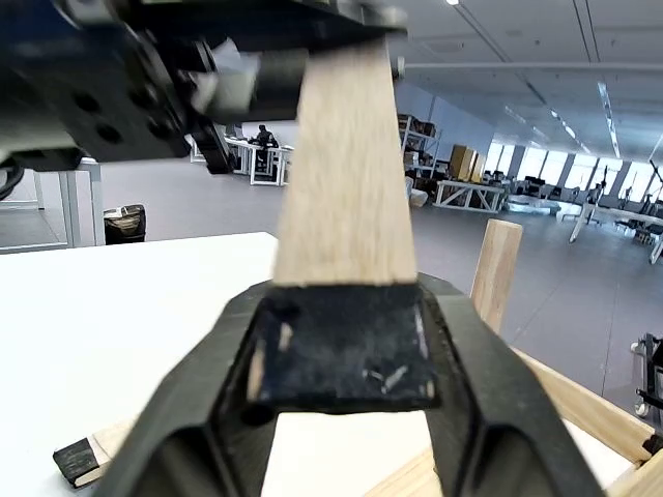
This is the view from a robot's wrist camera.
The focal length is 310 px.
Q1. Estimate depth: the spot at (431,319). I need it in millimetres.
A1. It's roughly 73 mm from the lens.

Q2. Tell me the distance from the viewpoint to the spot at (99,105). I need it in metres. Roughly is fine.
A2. Close to 0.09 m.

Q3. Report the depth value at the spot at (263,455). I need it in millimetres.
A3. The spot at (263,455) sits about 73 mm away.

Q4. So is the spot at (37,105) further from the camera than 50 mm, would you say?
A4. yep

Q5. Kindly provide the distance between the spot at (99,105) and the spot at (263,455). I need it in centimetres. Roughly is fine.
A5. That's roughly 11 cm.

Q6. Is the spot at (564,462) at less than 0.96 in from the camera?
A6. nope

